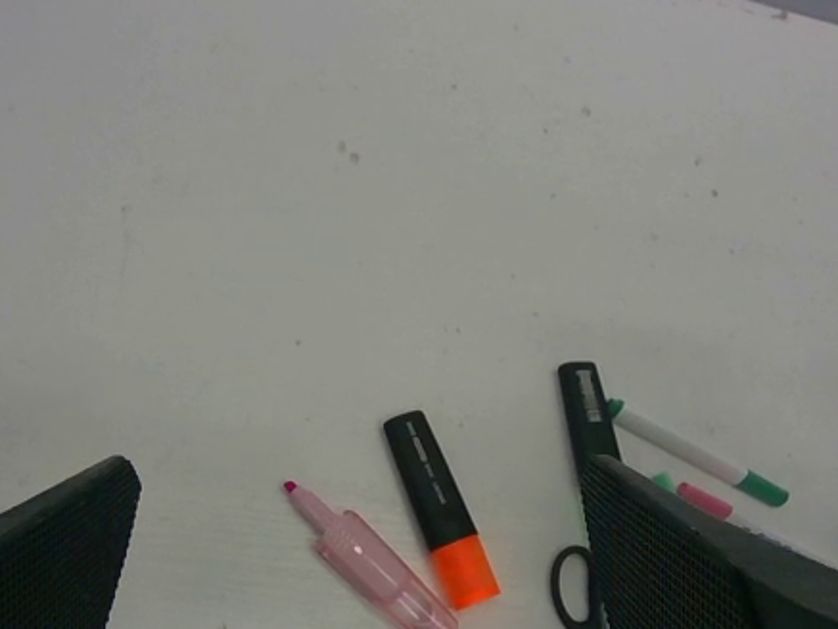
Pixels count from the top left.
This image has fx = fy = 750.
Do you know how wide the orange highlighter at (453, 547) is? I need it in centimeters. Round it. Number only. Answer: 3
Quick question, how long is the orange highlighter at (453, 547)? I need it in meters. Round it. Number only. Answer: 0.10
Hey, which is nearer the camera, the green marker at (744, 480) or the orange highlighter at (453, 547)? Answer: orange highlighter
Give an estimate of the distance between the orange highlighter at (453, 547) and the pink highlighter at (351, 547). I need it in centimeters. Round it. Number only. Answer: 5
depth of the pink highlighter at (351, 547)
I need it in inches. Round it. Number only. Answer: 14
